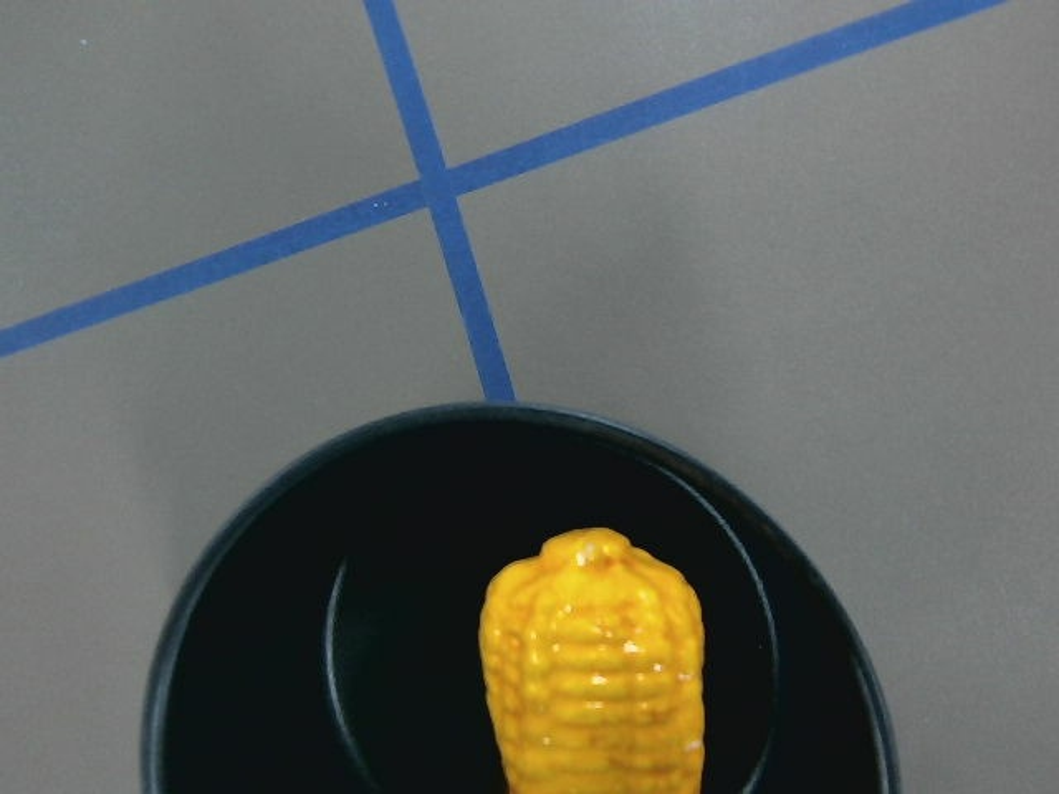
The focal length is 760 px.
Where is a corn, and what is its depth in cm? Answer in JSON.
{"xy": [593, 679], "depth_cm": 16.7}
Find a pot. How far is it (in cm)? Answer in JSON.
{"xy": [331, 662], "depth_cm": 25.0}
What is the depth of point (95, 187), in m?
0.28
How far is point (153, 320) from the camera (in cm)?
27.7
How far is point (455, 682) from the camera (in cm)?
24.7
